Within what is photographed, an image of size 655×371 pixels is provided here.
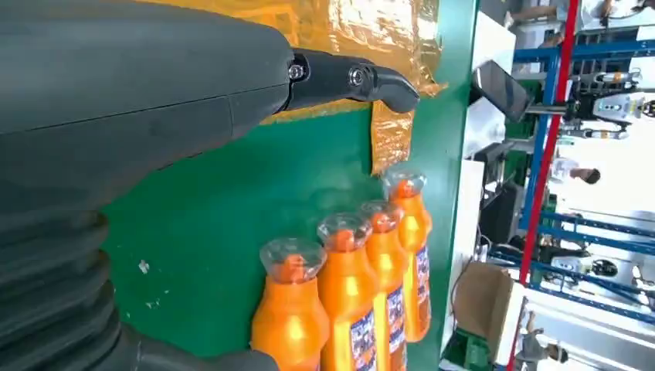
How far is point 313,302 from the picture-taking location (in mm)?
310

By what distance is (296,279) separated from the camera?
0.30 meters

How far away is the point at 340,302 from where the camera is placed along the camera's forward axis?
0.36m

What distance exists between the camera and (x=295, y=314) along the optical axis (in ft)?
0.98

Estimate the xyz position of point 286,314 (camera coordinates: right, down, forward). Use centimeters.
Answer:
(-4.1, 11.4, 29.6)

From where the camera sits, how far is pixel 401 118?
1.611 ft

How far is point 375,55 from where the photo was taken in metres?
0.41

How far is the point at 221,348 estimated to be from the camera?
0.30 metres

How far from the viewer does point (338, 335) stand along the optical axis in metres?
0.36

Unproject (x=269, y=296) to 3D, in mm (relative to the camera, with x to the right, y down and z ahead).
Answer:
(-58, 100, 303)

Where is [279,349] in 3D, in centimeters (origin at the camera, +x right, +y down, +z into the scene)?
(-4.7, 14.3, 29.1)

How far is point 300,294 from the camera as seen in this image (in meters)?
0.30
